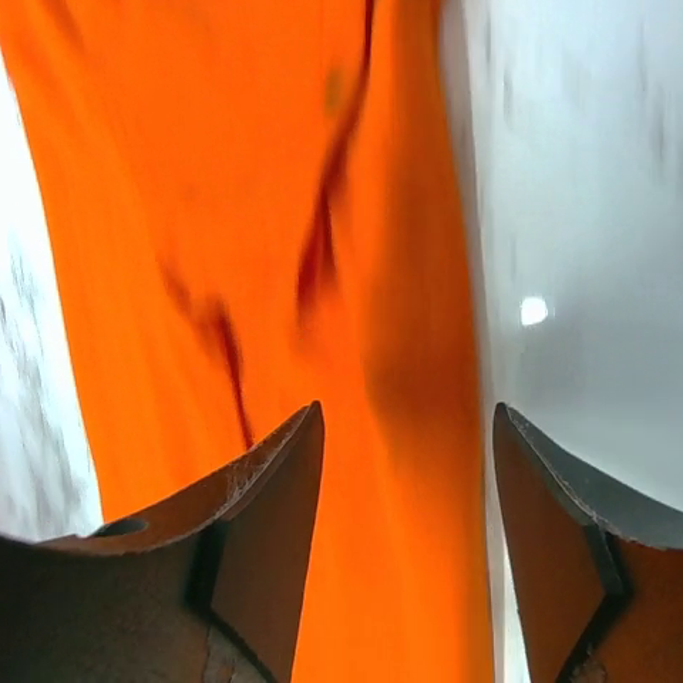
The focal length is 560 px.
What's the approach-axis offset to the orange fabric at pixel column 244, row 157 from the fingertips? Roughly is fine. 78 millimetres.
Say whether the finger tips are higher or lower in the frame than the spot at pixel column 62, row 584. Higher.
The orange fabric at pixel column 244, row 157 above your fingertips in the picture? Yes.
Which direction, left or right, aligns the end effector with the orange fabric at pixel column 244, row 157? Left.
